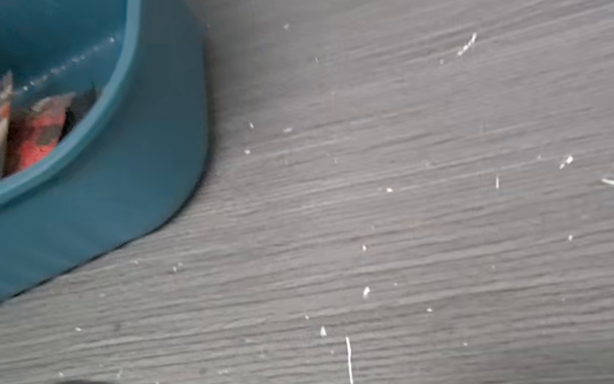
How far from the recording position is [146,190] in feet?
0.770

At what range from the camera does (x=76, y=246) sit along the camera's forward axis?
0.244 metres

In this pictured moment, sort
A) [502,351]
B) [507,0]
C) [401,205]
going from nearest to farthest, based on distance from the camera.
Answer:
[502,351]
[401,205]
[507,0]

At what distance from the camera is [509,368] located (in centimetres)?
15.7

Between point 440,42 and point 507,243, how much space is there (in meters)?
0.098

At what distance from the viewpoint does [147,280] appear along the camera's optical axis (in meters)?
0.253

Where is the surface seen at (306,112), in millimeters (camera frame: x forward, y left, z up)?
(255, -2, 33)

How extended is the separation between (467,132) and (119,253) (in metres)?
0.169

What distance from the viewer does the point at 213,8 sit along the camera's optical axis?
331 mm

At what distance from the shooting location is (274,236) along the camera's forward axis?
230 millimetres

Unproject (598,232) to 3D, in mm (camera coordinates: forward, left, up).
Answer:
(164, -98, -12)

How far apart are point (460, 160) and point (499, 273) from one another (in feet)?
0.157

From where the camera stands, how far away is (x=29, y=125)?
304 millimetres

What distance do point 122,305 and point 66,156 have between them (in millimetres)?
75

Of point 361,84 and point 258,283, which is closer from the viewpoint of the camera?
point 258,283

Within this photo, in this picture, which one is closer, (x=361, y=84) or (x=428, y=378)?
(x=428, y=378)

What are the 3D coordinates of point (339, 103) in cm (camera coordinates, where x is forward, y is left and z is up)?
(24.8, -1.7, 3.6)

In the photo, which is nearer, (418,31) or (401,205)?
(401,205)

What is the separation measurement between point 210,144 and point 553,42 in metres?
0.162

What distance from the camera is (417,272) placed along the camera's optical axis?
190mm

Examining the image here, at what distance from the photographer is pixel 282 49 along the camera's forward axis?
0.932 feet

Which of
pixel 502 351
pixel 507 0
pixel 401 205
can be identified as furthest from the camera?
pixel 507 0

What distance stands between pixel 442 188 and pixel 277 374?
0.297ft
